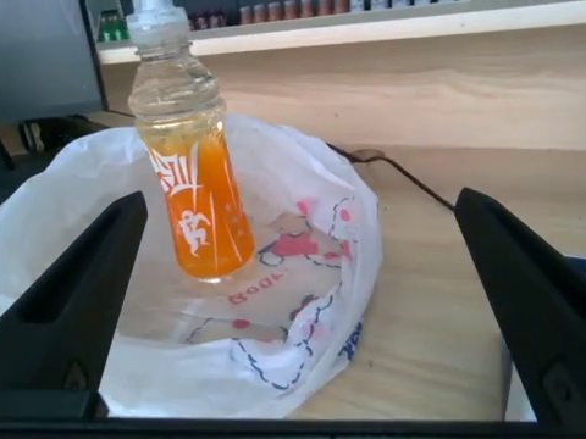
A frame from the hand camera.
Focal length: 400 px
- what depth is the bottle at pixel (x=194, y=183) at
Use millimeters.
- Its depth is about 311 millimeters.
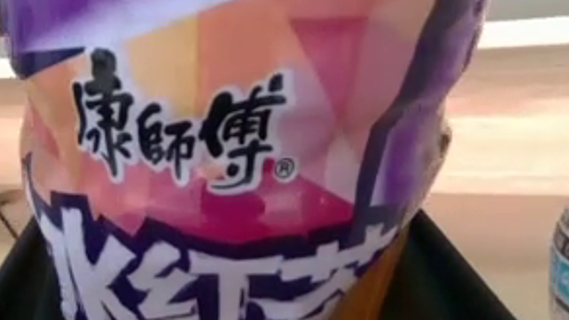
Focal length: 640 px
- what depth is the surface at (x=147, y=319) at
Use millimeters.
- Its depth is about 81 millimeters.
